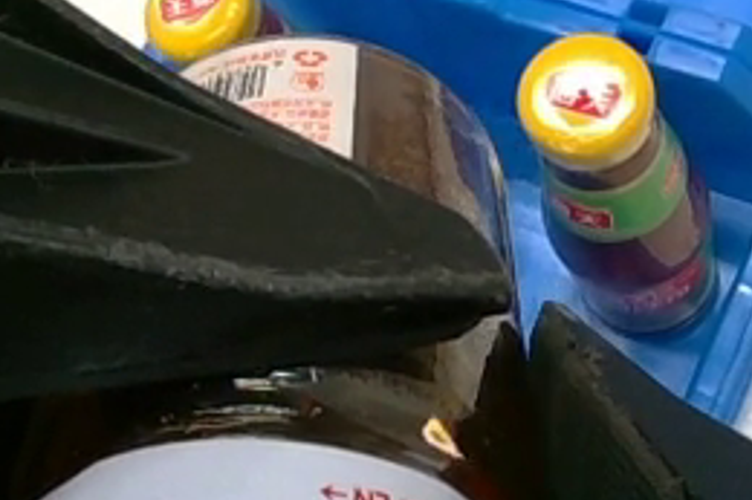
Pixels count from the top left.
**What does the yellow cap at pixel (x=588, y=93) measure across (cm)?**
3.3 cm

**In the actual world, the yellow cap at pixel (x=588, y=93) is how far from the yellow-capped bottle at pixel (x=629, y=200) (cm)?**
4.5 cm

